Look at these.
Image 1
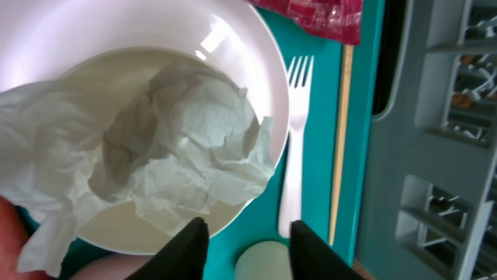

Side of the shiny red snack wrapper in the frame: right.
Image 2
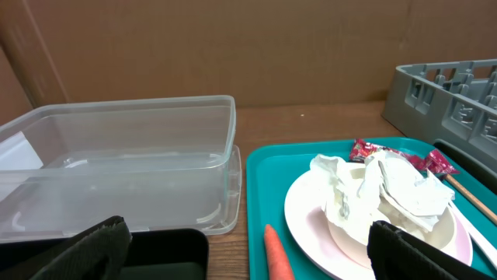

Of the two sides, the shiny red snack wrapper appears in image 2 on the right.
